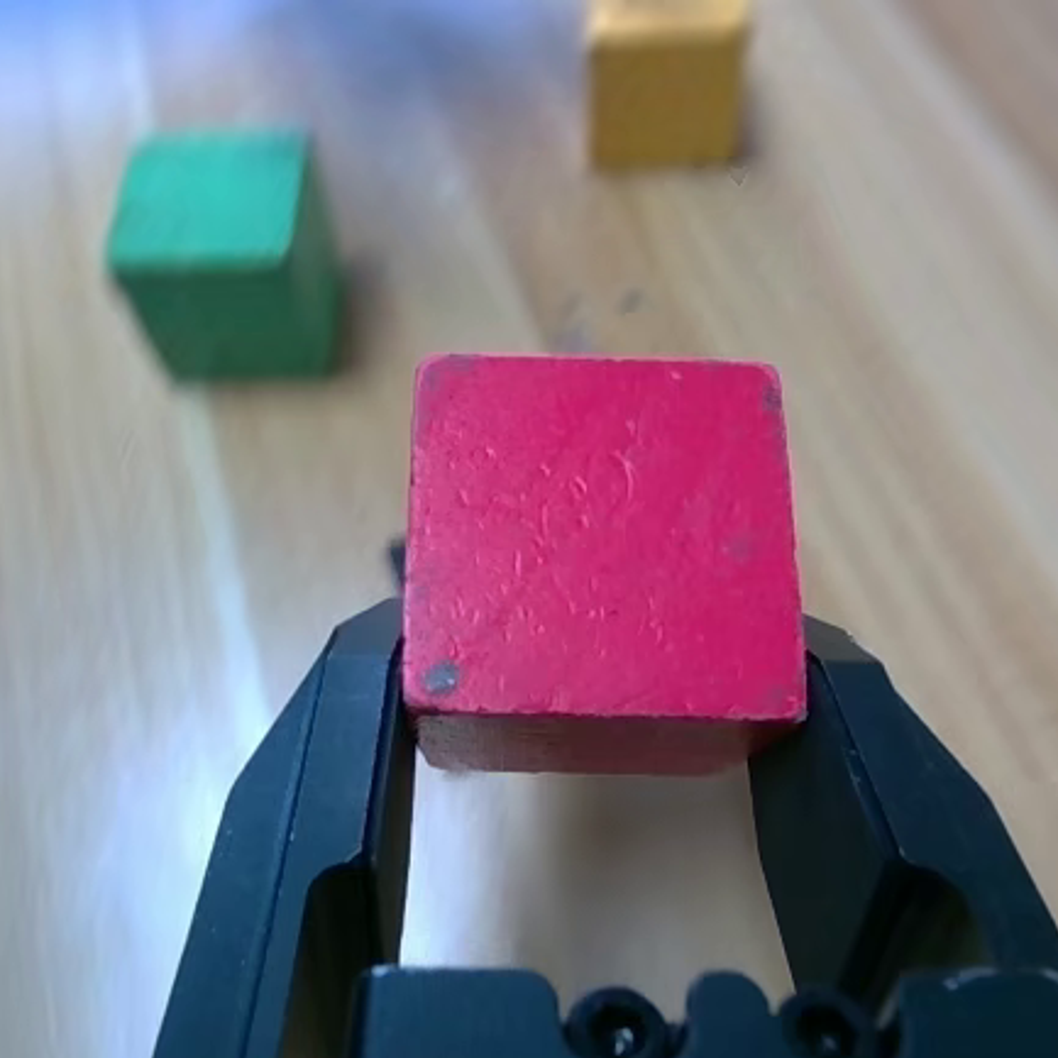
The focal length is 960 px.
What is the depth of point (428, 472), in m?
0.106
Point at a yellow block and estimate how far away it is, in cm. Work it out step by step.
Position in the image: (668, 59)
Opposite edges: (590, 84), (741, 84)
Size in the image = 741 - 590 = 151 px
Actual size ≈ 3.9 cm
Distance from the camera = focal length · actual size / size in the image = 960 · 3.9 / 151 = 24.8 cm
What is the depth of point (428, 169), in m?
0.275
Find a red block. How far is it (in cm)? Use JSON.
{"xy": [602, 592], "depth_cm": 10.1}
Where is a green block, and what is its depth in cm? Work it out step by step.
Position in the image: (223, 262)
Opposite edges: (218, 133), (229, 377)
Size in the image = √((229 - 218)² + (377 - 133)²) = 244 px
Actual size ≈ 5.7 cm
Distance from the camera = focal length · actual size / size in the image = 960 · 5.7 / 244 = 22.4 cm
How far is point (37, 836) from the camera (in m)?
0.188
